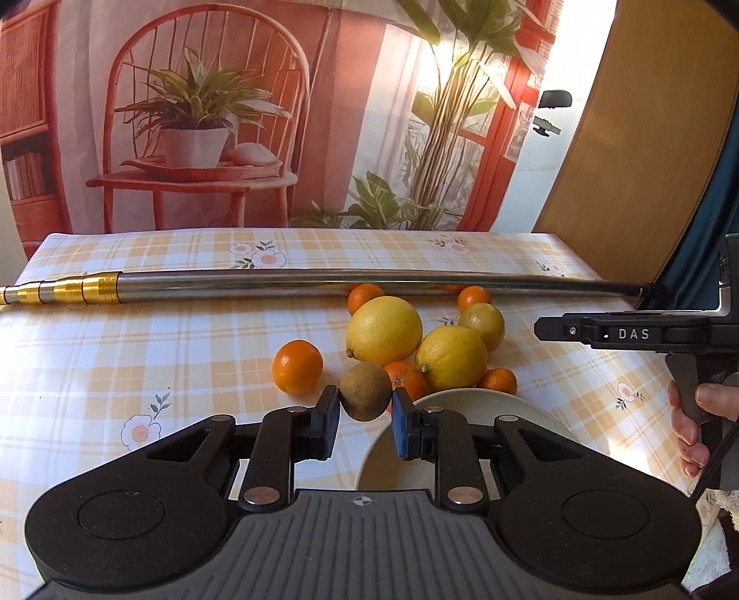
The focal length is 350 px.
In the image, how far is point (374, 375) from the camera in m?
0.150

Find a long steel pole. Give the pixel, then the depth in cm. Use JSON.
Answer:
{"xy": [347, 279], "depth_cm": 32.8}

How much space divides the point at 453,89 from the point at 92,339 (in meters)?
0.724

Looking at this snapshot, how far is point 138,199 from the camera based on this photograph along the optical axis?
1.945 ft

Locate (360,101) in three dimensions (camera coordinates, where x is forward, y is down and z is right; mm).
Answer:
(580, -406, -4)

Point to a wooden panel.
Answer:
(647, 139)

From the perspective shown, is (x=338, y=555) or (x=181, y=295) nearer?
(x=338, y=555)

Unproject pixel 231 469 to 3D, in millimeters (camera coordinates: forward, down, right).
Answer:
(83, 43, -36)

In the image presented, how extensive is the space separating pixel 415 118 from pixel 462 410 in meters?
0.597

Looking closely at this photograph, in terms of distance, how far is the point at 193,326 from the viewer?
276 millimetres

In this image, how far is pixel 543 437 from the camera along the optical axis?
0.263 ft

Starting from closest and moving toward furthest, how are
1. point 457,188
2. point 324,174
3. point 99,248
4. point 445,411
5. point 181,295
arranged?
point 445,411 < point 181,295 < point 99,248 < point 324,174 < point 457,188

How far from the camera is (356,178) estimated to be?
2.290 feet

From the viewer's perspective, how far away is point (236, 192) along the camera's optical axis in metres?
0.649

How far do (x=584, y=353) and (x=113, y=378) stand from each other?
48.8cm

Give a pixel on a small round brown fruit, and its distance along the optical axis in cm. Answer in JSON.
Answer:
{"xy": [366, 391], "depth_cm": 14.5}

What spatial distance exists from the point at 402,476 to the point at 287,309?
0.592 feet

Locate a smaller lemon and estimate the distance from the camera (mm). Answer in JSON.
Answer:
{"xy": [483, 320], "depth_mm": 302}

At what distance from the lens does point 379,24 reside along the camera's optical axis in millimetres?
467

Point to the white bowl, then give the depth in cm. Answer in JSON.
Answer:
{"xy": [485, 404], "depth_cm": 25.2}

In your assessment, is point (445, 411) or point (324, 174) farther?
point (324, 174)

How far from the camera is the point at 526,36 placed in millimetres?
498
